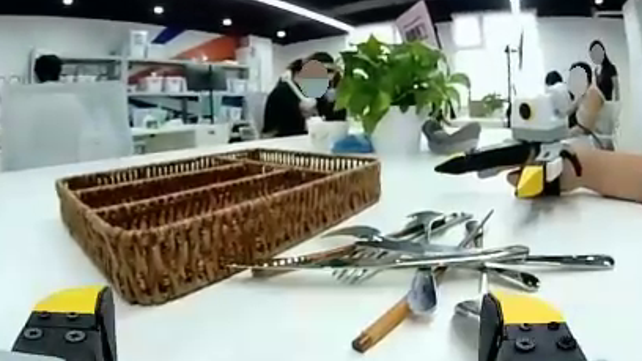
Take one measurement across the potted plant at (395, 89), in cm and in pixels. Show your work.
Real size ≈ 25.3 cm
Endpoints: (353, 49), (425, 118)
Size in pixels = √((425 - 353)² + (118 - 49)²) = 100 px
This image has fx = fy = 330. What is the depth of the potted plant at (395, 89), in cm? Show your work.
Depth = focal length × real size / size in pixels = 330 × 25.3 / 100 = 83.5 cm
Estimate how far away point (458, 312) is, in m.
0.16
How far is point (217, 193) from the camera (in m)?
0.33
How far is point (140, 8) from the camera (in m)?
4.04
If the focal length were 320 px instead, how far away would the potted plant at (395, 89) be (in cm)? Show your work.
Depth = focal length × real size / size in pixels = 320 × 25.3 / 100 = 81.0 cm
